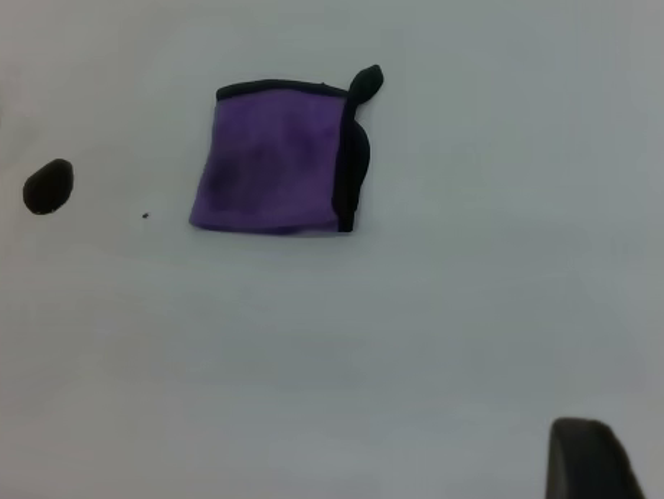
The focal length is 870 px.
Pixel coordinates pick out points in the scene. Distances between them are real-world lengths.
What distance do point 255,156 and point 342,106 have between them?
0.07m

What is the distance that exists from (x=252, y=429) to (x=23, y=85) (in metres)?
0.33

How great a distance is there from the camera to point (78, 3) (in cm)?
69.9

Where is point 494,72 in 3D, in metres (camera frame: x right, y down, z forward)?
(0.115, -0.125, 0.615)

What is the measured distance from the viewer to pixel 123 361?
53.8 cm

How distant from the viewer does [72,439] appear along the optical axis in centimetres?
51.6

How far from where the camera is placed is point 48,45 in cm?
67.9

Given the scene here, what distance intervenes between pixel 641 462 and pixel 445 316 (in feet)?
0.45

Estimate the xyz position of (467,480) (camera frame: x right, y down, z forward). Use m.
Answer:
(0.074, 0.126, 0.479)

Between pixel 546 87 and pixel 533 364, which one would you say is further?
pixel 546 87

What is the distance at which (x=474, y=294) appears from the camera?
1.757 feet

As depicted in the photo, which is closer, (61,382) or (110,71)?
(61,382)

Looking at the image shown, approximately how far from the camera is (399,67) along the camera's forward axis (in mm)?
628

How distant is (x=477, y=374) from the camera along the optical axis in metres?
0.51

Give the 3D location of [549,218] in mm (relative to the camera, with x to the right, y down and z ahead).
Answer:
(139, -20, 556)

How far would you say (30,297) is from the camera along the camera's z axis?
0.57 metres

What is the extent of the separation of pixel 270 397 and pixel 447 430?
0.10 metres

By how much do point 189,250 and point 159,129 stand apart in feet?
0.34

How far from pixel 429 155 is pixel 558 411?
0.19 meters

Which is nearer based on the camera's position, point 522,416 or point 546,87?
point 522,416

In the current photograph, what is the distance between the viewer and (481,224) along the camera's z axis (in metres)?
0.56
